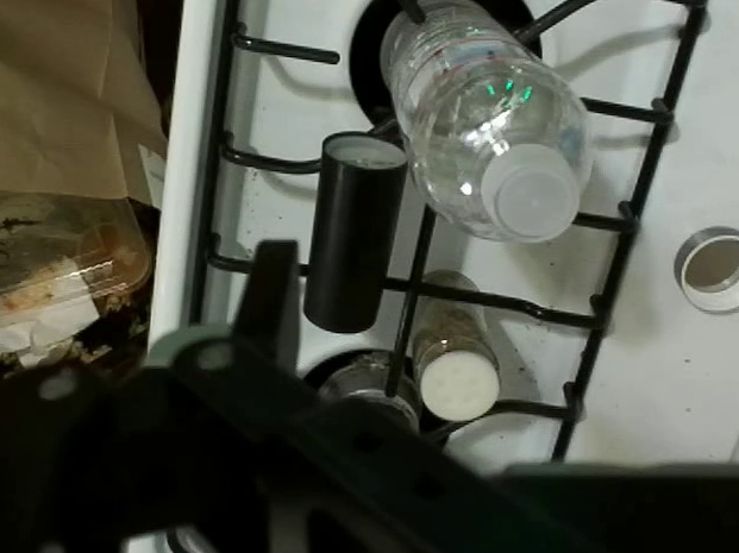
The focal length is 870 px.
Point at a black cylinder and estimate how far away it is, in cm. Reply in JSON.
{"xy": [362, 181], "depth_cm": 39.3}
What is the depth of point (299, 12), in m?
0.437
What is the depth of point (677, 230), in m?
0.470
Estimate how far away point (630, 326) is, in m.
0.489
